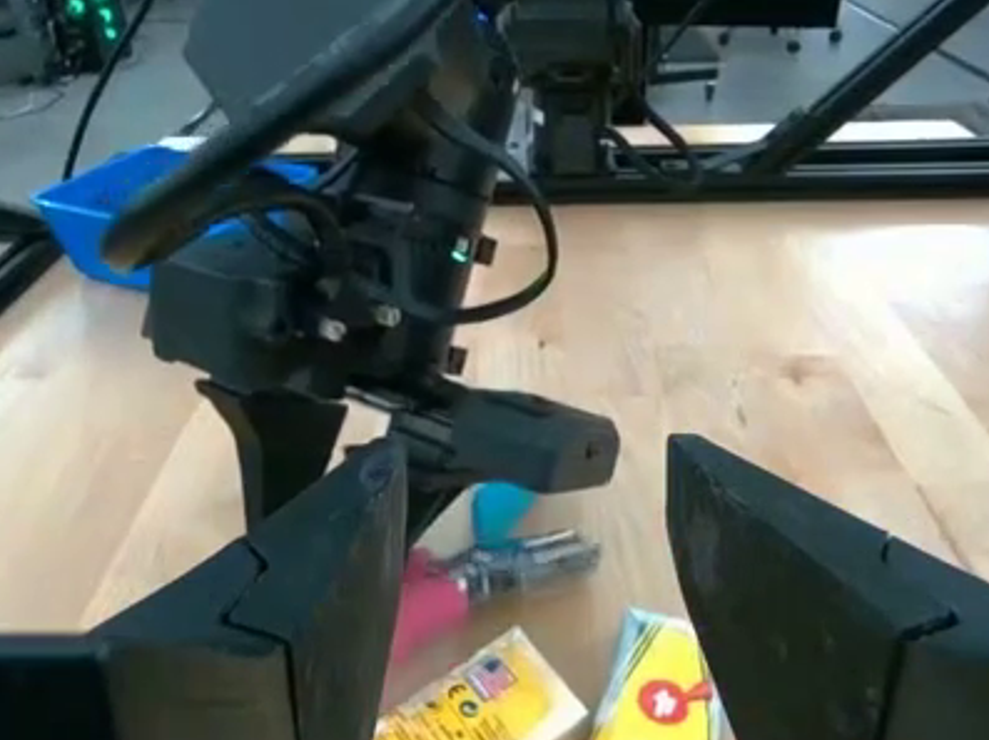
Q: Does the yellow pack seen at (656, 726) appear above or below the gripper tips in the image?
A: Below.
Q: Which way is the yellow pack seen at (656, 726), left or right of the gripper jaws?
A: Right.
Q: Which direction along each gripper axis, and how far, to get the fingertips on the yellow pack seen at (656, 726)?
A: Right by 4.7cm, down by 13.2cm, forward by 8.0cm.
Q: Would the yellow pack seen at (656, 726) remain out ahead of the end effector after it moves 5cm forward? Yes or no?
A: Yes.
